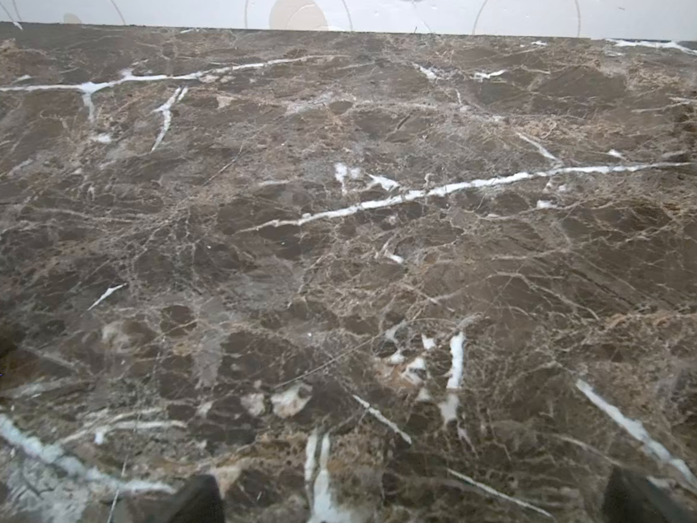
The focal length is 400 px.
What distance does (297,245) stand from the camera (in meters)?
0.22

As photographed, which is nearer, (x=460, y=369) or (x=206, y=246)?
(x=460, y=369)

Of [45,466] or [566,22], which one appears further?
[566,22]

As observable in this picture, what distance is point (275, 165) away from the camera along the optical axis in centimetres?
26.3

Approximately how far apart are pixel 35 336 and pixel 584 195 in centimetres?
29.1

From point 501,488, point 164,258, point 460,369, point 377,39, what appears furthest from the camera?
point 377,39

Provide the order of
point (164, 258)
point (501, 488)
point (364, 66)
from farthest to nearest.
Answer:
point (364, 66) → point (164, 258) → point (501, 488)

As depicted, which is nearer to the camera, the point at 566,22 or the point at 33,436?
the point at 33,436

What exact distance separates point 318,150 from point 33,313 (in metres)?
0.17

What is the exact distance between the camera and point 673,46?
30.3 cm

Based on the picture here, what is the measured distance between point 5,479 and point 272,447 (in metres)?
0.10

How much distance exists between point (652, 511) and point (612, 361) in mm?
110

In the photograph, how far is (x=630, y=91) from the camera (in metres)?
0.27

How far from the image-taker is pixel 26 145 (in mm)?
298

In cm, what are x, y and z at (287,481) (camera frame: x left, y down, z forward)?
(2.2, 7.8, 15.5)

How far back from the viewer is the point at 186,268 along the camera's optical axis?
8.71 inches

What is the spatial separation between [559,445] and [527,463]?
0.050ft

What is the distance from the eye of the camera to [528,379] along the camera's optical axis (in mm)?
161

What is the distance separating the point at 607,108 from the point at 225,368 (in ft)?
0.97

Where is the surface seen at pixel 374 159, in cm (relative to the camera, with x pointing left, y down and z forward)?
(-1.9, -6.2, 25.6)

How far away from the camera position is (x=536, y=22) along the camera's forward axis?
14.16 inches

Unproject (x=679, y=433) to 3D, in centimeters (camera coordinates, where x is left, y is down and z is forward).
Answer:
(-13.4, 6.6, 13.9)

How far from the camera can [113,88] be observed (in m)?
0.33
